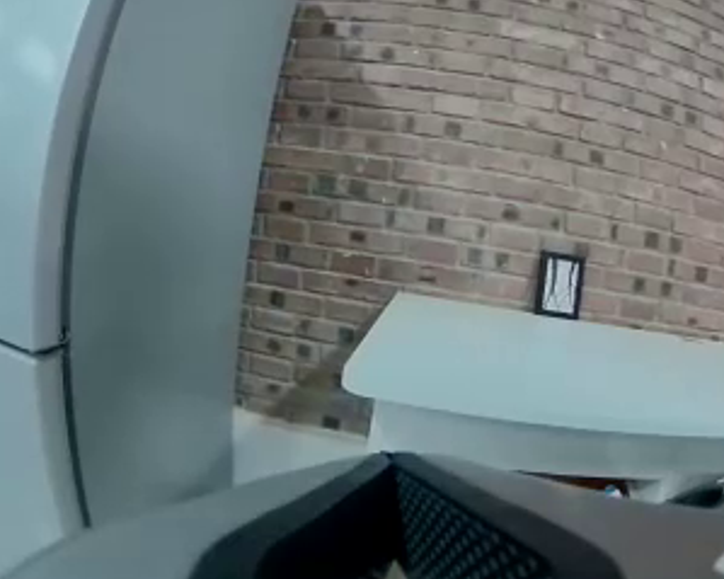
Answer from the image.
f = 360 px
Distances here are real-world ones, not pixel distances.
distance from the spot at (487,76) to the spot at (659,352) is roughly 720 mm
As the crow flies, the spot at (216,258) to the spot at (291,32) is 636 mm.
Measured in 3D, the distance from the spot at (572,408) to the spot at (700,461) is 199 mm.
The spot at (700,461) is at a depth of 278 mm.
